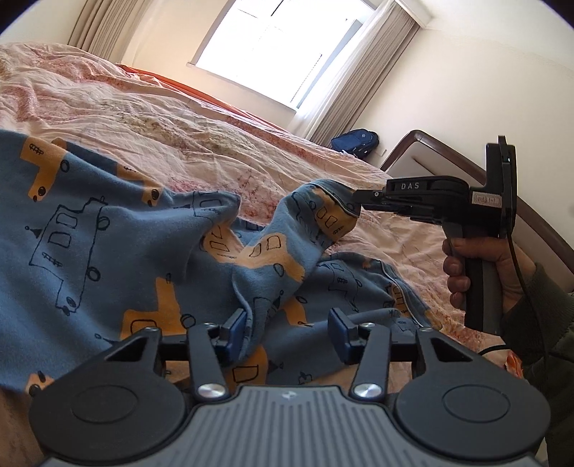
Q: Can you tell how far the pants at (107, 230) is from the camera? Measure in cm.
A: Roughly 14 cm
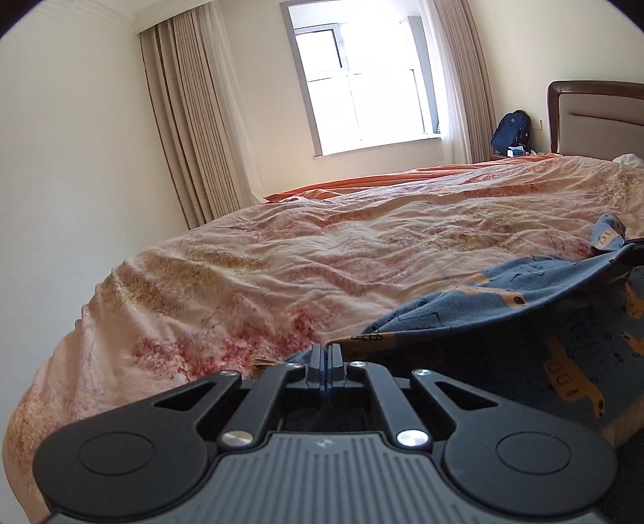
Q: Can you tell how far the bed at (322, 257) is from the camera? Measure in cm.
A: Roughly 47 cm
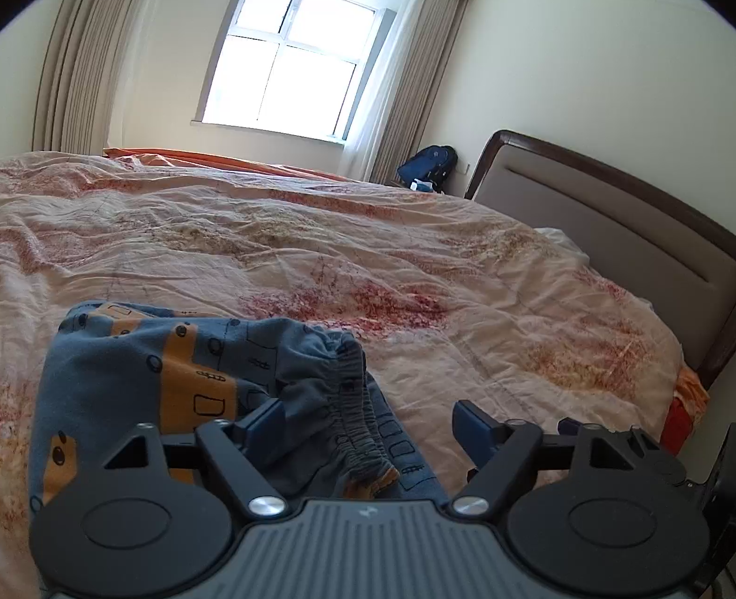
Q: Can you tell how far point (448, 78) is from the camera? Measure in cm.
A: Roughly 248 cm
